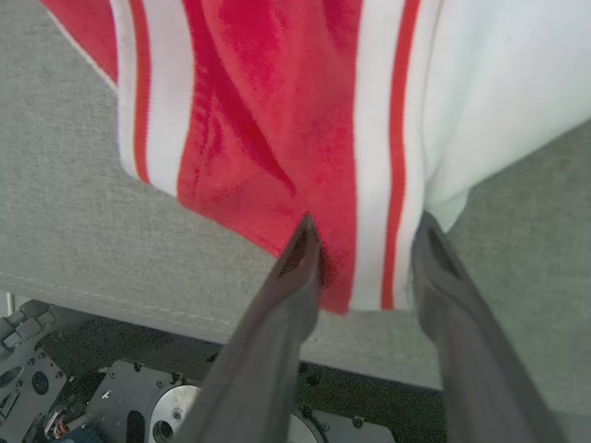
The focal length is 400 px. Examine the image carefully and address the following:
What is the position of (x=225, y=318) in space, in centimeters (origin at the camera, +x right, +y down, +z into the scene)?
(-2.5, 3.5, 15.0)

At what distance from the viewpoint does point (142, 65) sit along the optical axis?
4.79 inches

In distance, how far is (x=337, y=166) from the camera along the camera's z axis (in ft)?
0.339

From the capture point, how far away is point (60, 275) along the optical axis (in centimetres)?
17.7

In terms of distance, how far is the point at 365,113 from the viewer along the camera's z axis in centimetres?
9.8

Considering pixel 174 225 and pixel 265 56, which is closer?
pixel 265 56

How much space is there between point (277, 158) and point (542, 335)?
0.091 metres

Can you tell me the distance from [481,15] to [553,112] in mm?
30

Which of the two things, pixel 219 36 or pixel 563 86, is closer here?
pixel 563 86

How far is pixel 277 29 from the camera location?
10.6 centimetres

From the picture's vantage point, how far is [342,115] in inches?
3.97

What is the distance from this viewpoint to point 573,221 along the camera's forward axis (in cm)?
9.2

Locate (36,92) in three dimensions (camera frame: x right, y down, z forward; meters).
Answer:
(-0.095, -0.048, 0.156)

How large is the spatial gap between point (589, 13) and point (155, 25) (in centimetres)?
11.5

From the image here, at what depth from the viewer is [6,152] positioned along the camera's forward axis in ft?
0.556

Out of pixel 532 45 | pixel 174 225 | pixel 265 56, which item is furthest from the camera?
pixel 174 225

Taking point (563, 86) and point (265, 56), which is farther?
point (265, 56)

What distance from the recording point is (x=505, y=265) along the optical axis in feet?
0.334

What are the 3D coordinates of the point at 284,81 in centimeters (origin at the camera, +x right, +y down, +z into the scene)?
(-0.3, -3.8, 10.6)

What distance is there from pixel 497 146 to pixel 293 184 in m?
0.058

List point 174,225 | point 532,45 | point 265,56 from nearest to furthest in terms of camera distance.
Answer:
point 532,45 < point 265,56 < point 174,225

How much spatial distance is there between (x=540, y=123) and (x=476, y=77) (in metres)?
0.021

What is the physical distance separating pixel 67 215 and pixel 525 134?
0.166 metres
